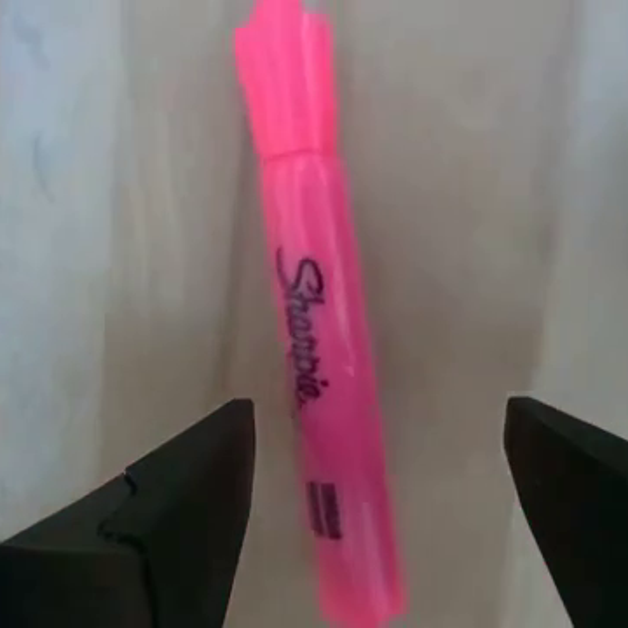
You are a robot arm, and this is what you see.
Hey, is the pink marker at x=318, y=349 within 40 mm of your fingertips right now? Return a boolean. true
